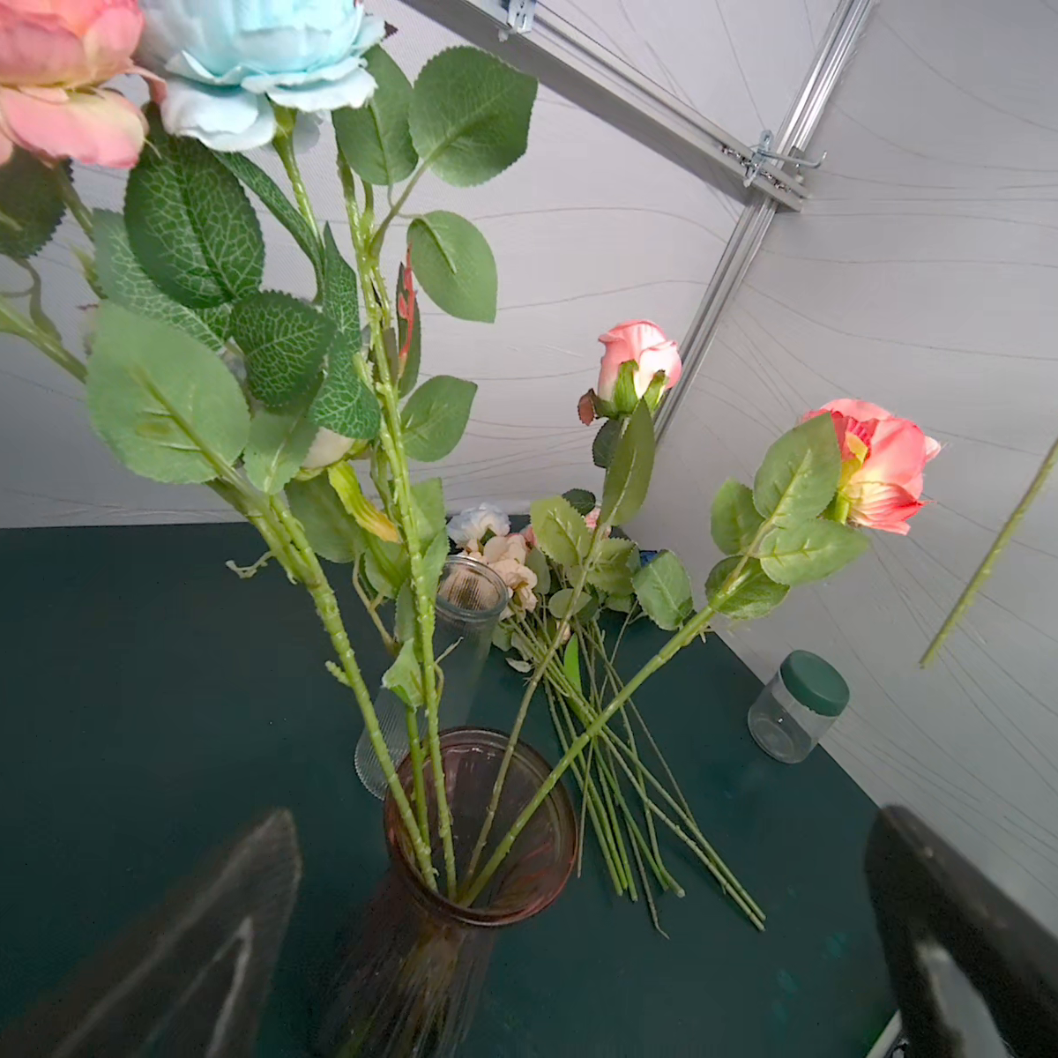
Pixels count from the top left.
Turned a quarter turn clockwise, would the vase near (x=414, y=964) sit above the coral bloom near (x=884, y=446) in the picture? Yes.
Using a depth slice that isolates whichever of the vase and the green-lidded jar is nearer, would the slice exclude the green-lidded jar? Yes.
Which half of a non-mirrored copy of this photo contains the green-lidded jar, right or left? Right.
Horizontally in the camera view, the space between the coral bloom and the vase lies on which side of the coral bloom, left or right? Left.
Which half, bottom or top, does the green-lidded jar occupy after the frame is given a three-quarter turn anticlockwise? Bottom.
